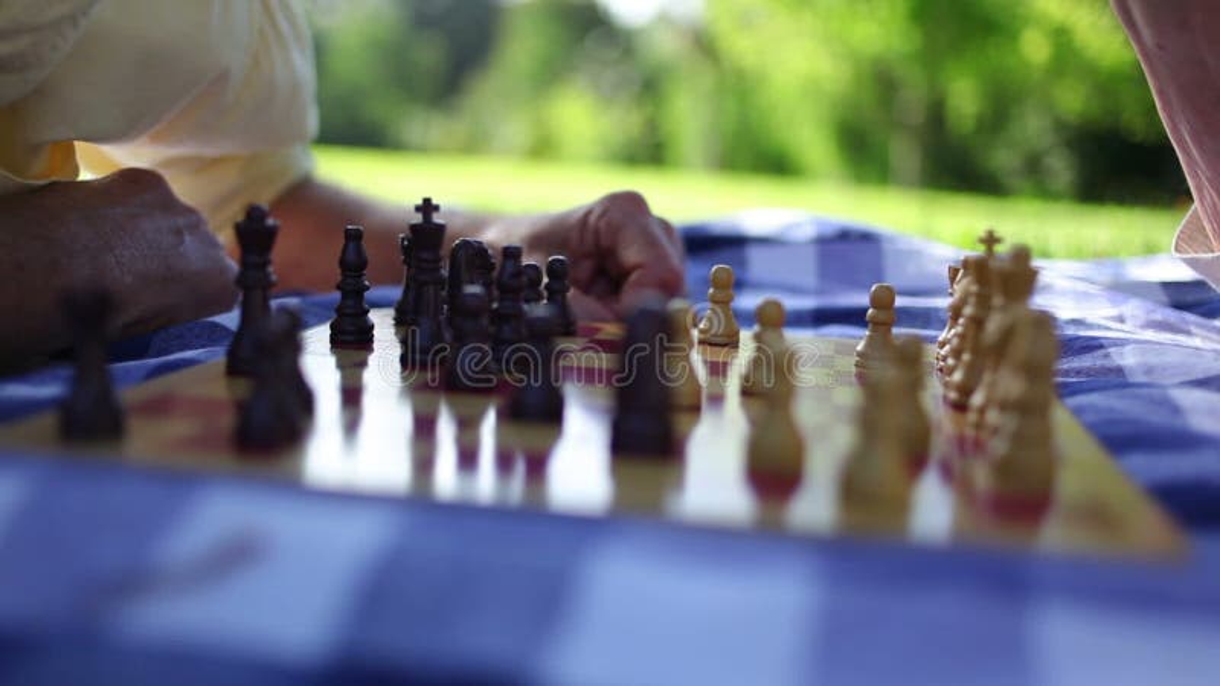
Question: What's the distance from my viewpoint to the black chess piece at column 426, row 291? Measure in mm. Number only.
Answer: 776

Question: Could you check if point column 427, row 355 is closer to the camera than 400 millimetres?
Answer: No.

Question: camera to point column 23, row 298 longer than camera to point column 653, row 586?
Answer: Yes.

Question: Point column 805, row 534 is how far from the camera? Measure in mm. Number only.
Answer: 531

